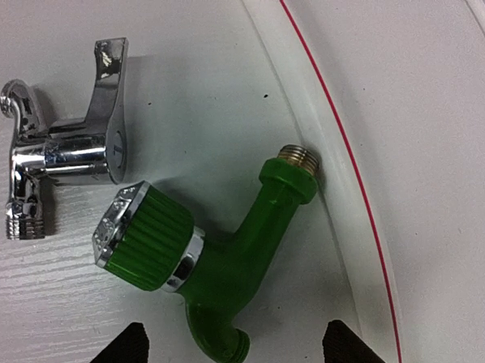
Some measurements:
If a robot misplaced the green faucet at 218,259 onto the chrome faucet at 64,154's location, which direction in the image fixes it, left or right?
Right.
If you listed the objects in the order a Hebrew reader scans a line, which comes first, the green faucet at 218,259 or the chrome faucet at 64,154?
The green faucet.
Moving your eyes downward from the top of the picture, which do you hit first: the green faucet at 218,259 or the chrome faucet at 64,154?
The chrome faucet.
